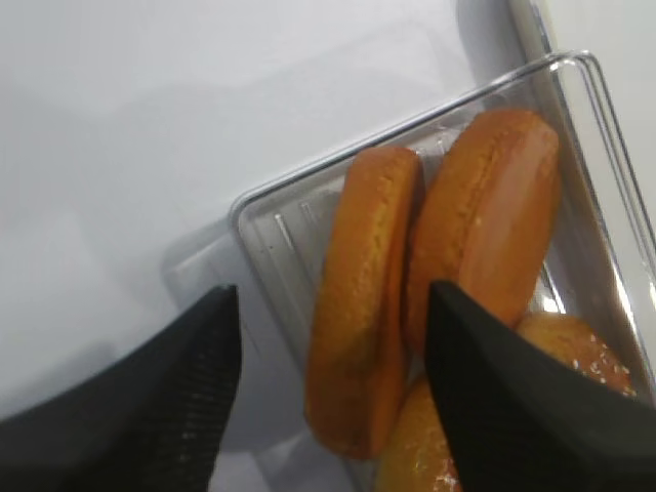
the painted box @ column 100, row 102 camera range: not in the image
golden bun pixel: column 364, row 309
